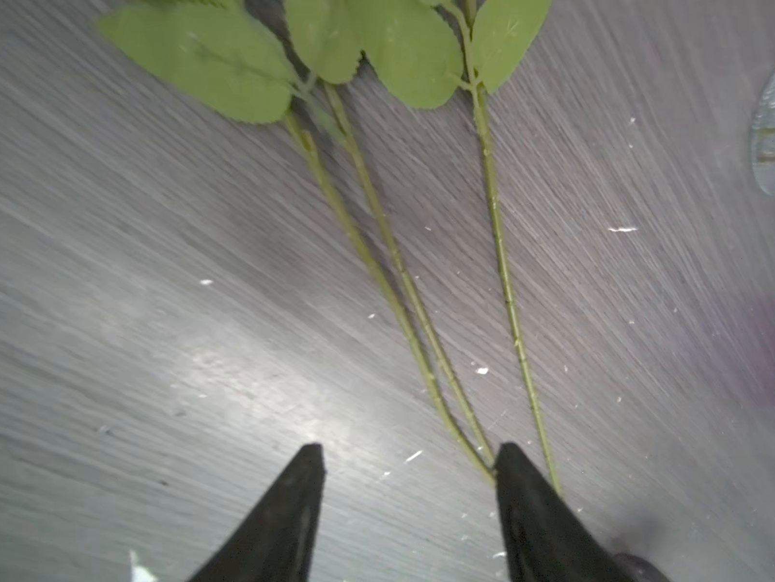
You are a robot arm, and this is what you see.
**Find x, y, z, in meters, such that the green leaf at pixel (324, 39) is at the fingertip point plus (x, y, z) along the camera axes x right, y down, z forward.**
-0.027, -0.128, 0.017

